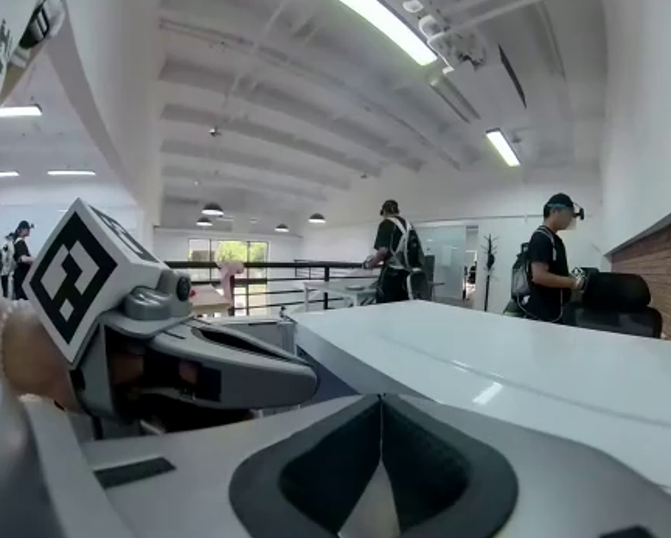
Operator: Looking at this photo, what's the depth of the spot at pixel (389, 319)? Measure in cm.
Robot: roughly 28.5 centimetres
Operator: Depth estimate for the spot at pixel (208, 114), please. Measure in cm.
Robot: roughly 343.6 centimetres
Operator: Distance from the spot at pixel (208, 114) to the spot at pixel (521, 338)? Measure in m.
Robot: roughly 4.812 metres
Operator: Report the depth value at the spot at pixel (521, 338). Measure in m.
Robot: roughly 0.186 metres
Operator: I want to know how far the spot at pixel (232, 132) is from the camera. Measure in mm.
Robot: roughly 3950 millimetres
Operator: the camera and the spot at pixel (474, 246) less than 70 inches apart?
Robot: no
